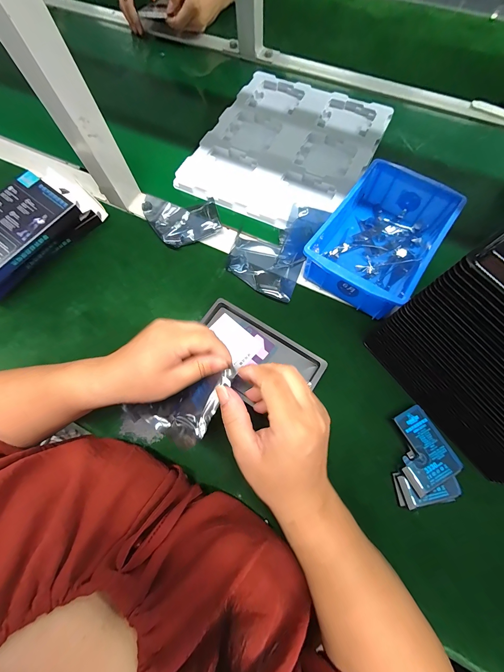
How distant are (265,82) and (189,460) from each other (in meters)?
0.682

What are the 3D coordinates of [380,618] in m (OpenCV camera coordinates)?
(0.095, 0.208, 0.196)

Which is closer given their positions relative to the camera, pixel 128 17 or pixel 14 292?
pixel 14 292

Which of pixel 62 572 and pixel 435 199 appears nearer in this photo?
pixel 62 572

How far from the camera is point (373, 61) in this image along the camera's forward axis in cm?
58.3

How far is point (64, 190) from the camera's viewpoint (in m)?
0.379

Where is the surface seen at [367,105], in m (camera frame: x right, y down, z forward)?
(0.213, -0.426, 0.490)

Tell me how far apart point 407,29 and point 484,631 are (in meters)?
1.025

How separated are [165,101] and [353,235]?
0.501 meters

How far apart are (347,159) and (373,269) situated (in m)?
0.218

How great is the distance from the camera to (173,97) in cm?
55.8

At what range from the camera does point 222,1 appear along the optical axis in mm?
589

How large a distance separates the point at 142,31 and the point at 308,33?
0.381 meters

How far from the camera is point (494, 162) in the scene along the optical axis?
44.8cm

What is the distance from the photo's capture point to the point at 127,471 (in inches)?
9.18

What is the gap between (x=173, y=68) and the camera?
24.85 inches

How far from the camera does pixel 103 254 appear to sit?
42.0cm

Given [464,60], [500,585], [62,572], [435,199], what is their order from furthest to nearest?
[464,60] → [435,199] → [500,585] → [62,572]

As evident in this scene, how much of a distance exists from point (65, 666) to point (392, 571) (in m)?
0.237

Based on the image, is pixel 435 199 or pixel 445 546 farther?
pixel 435 199

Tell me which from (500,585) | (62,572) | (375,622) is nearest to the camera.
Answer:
(62,572)

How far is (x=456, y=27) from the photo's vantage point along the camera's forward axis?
590 mm

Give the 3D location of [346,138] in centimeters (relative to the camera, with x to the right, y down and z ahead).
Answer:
(16.6, -34.5, 46.4)
